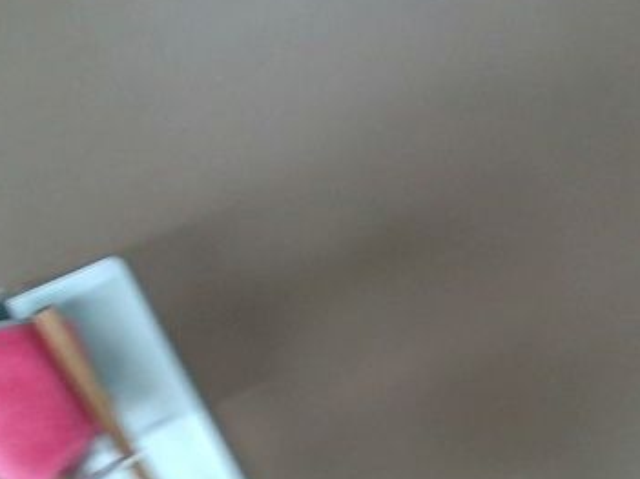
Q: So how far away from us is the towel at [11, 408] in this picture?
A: around 0.426 m
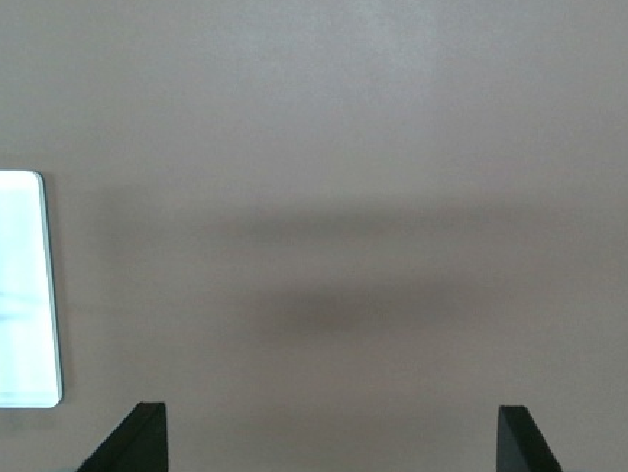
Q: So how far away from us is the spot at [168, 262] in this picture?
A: around 0.566 m
